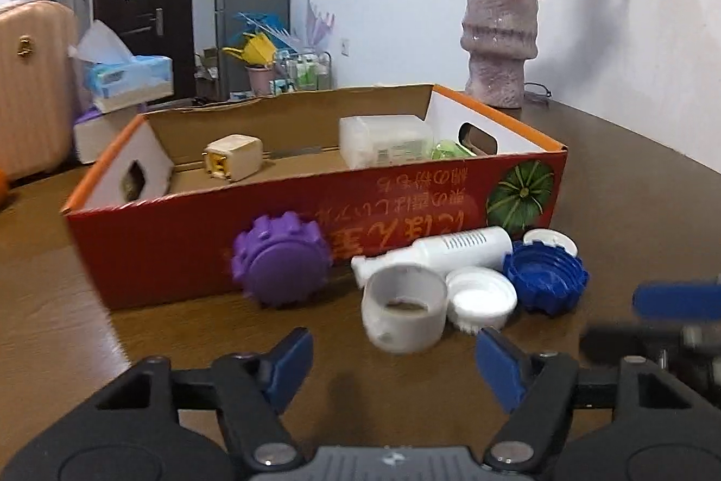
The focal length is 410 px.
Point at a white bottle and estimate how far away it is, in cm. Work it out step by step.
Location: (446, 248)
Edges: (351, 268), (511, 246)
Size in the image = √((511 − 351)² + (268 − 246)²) = 162 px
Physical size ≈ 9.8 cm
Depth = focal length × physical size ÷ size in the image = 410 × 9.8 ÷ 162 = 24.8 cm
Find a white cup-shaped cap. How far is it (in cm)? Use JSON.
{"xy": [403, 316], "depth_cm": 18.5}
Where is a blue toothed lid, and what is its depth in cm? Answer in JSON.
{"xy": [546, 275], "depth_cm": 23.3}
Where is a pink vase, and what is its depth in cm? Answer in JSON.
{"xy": [498, 41], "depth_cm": 59.9}
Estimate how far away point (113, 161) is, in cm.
24.4
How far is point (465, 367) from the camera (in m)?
0.193
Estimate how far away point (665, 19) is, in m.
0.503
